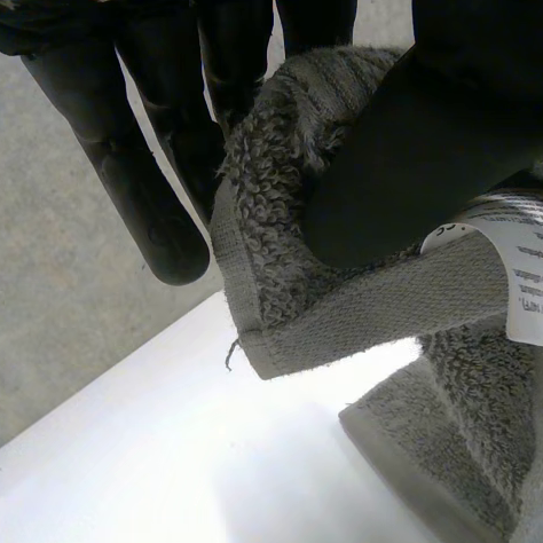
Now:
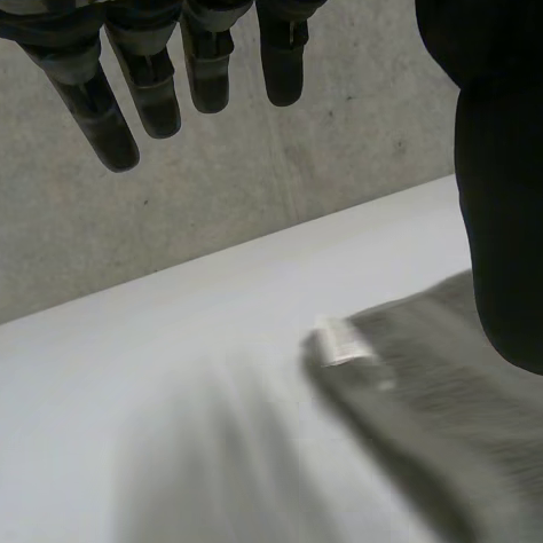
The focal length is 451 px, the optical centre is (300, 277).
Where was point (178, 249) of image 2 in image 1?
[183, 298]
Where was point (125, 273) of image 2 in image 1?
[142, 335]
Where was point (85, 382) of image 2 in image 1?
[140, 447]
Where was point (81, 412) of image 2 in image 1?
[147, 475]
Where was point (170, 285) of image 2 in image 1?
[187, 335]
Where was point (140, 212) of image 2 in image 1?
[140, 276]
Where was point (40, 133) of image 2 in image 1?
[30, 233]
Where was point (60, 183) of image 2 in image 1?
[60, 273]
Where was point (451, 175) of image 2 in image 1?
hidden
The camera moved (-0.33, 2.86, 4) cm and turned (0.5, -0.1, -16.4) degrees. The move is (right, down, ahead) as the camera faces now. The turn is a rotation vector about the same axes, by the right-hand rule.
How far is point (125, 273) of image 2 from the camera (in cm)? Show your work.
Match in image 1: (142, 335)
Lens distortion: small
Without the rotation = (142, 335) rotated by (-0.5, 0.1, 16.4) degrees = (132, 292)
Shift in y = 292 - 273 = 19 px
Pixels from centre = 292 - 277 = 15 px
Depth = (focal length * move down - pixels from centre * move ahead) / shift = (451 * 2.86 - 15 * 4) / 19 = (1289.86 - 60) / 19 = 1229.86 / 19 = 64.7 cm
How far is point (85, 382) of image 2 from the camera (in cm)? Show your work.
Match in image 1: (140, 447)
Lens distortion: small
Without the rotation = (140, 447) rotated by (-0.5, 0.1, 16.4) degrees = (98, 399)
Shift in y = 399 - 382 = 17 px
Pixels from centre = 399 - 277 = 122 px
Depth = (focal length * move down - pixels from centre * move ahead) / shift = (451 * 2.86 - 122 * 4) / 17 = (1289.86 - 488) / 17 = 801.86 / 17 = 47.2 cm
